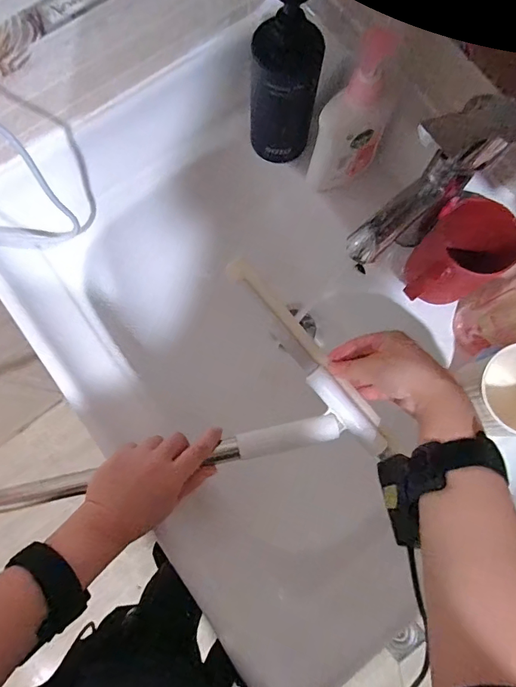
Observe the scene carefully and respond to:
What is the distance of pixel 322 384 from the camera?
43.1 cm

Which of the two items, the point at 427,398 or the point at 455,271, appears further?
the point at 455,271

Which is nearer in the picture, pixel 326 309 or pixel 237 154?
pixel 237 154

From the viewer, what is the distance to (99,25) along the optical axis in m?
0.417

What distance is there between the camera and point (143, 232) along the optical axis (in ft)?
1.793

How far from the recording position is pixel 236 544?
17.63 inches

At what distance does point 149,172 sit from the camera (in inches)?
20.74

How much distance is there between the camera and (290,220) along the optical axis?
598 mm

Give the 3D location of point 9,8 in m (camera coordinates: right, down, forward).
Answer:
(-0.200, -0.270, 0.358)

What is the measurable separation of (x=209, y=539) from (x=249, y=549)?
0.043 m

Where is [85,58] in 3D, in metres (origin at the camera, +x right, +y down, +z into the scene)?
(-0.169, -0.280, 0.437)

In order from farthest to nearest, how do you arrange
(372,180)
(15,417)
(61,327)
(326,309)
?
(15,417) → (326,309) → (372,180) → (61,327)

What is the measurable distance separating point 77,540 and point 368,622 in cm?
27.4

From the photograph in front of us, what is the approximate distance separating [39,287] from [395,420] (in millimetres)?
397

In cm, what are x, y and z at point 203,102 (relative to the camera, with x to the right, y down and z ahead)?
(-6.4, -28.1, 51.8)

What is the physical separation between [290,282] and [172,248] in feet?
0.550

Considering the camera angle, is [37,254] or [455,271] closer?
[455,271]

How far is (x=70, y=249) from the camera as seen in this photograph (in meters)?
0.506

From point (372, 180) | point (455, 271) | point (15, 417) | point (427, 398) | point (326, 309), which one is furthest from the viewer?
point (15, 417)

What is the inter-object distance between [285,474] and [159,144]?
405 mm

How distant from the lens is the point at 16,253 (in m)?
0.486

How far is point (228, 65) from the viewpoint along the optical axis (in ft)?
1.667

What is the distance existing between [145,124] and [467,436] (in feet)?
1.521
